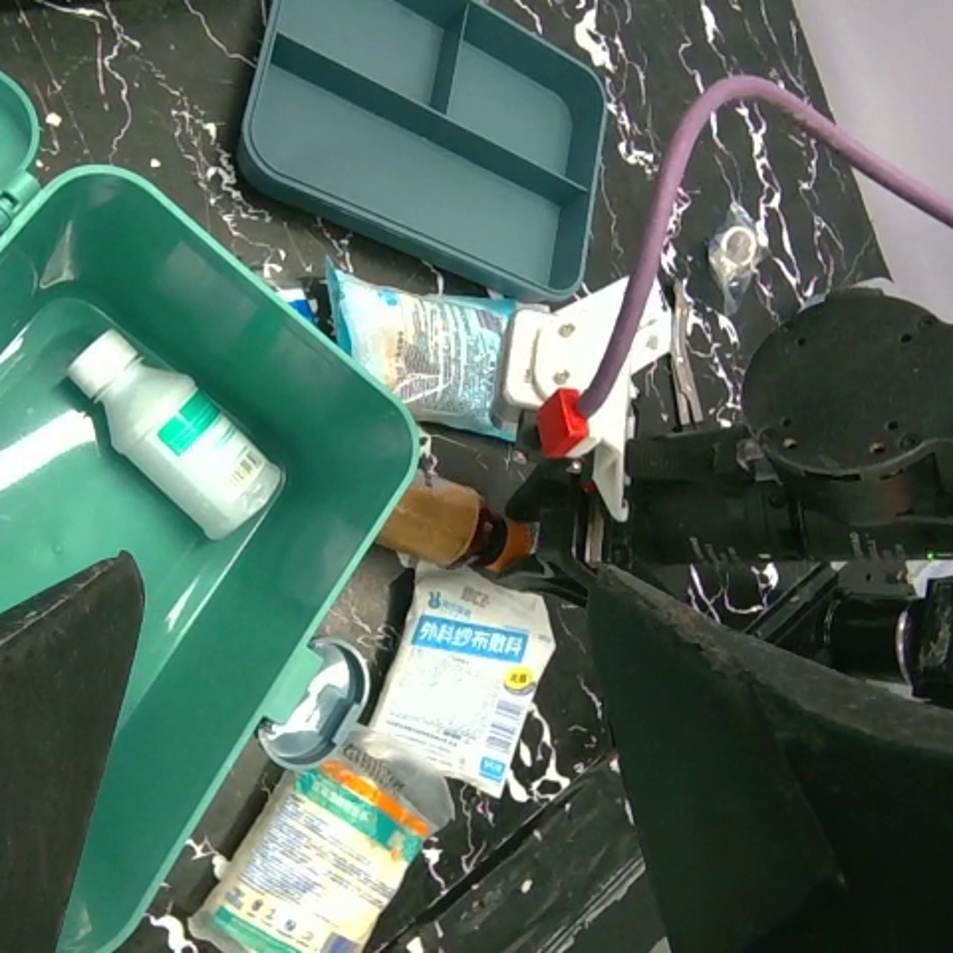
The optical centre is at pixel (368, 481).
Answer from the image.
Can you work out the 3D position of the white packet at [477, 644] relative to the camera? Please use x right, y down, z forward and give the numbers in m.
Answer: (0.059, 0.088, 0.424)
